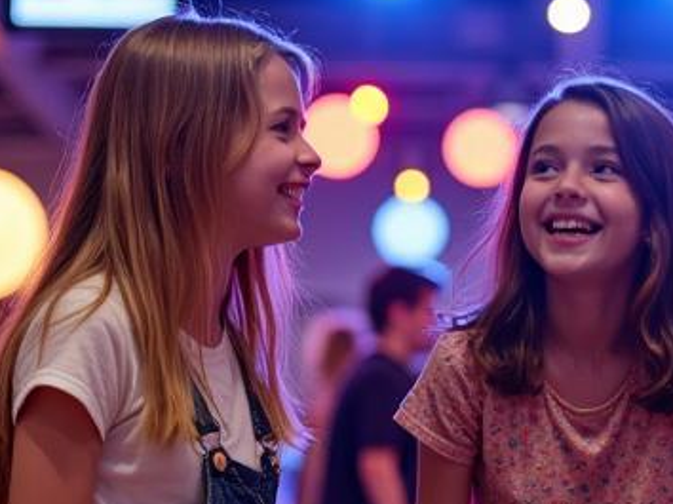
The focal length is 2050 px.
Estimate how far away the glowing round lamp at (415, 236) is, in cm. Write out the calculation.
Edges: (370, 232), (449, 232)
Real span ≈ 33.7 cm
Span in the image = 449 − 370 = 79 px
Distance from the camera = focal length × real span / span in the image = 2050 × 33.7 / 79 = 874.5 cm
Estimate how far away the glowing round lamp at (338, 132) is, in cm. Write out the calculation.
Edges: (343, 94), (343, 181)
Real span ≈ 31.0 cm
Span in the image = 181 − 94 = 87 px
Distance from the camera = focal length × real span / span in the image = 2050 × 31.0 / 87 = 730.5 cm
